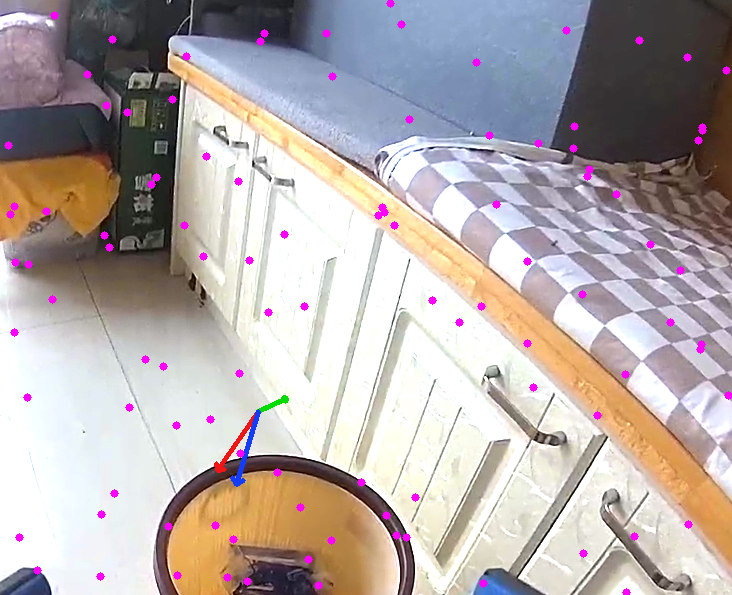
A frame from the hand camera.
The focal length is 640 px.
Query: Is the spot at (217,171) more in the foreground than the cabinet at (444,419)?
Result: No
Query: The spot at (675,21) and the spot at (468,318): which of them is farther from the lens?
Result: spot at (675,21)
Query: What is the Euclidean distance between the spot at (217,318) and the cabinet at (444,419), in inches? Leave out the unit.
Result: 29.3
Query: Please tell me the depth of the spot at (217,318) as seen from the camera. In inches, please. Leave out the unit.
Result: 51.1
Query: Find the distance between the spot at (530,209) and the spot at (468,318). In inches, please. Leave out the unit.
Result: 4.9
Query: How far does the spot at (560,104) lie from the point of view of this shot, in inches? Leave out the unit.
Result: 28.9
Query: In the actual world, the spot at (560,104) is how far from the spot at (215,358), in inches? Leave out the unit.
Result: 30.9
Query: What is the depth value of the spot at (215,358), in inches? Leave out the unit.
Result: 47.1
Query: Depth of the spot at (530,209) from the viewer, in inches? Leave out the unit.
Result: 22.9
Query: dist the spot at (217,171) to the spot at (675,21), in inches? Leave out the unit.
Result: 31.3
